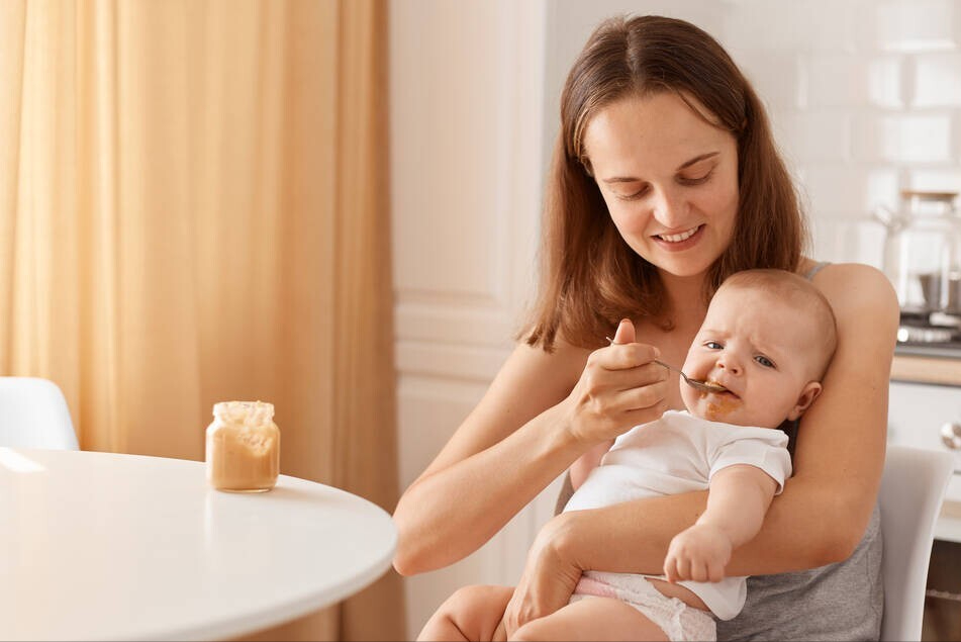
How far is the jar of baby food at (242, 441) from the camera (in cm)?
186.2
